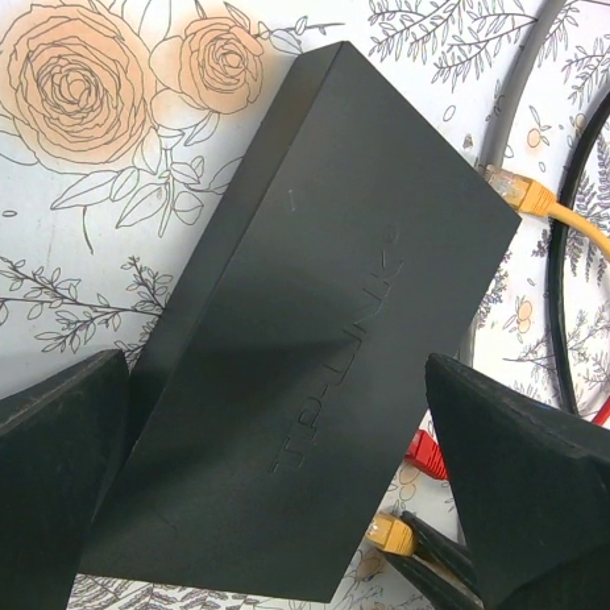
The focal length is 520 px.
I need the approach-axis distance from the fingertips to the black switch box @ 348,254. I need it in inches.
Roughly 1.1 inches.
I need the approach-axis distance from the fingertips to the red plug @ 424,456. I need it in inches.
Roughly 0.2 inches.
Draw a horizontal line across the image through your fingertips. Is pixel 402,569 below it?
Yes.
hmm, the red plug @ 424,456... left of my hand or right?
Right.
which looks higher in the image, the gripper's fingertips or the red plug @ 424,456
The gripper's fingertips.
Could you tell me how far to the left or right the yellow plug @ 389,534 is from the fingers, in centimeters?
4.6 centimeters right.
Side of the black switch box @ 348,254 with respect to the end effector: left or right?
Right.
